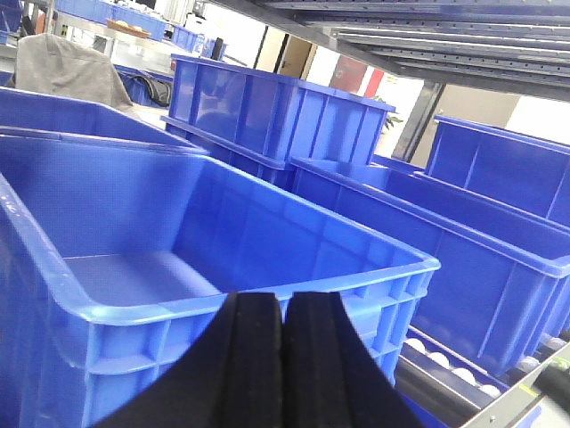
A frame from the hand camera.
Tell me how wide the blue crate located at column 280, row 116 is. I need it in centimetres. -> 15.3
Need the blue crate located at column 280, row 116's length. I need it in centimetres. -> 48.1
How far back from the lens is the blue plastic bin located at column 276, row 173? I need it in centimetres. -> 83.5
